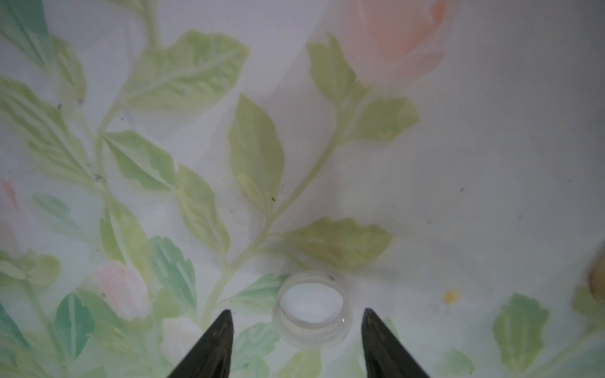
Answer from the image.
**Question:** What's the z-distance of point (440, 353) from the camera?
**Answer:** About 125 mm.

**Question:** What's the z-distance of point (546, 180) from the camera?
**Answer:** About 95 mm.

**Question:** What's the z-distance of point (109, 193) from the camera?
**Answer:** About 110 mm.

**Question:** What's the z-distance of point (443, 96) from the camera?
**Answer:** About 88 mm.

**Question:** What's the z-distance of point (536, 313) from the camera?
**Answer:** About 114 mm.

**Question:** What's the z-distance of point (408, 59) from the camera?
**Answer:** About 85 mm.

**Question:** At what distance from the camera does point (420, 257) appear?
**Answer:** Maybe 109 mm.

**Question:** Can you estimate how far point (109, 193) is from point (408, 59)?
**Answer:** My estimate is 152 mm.

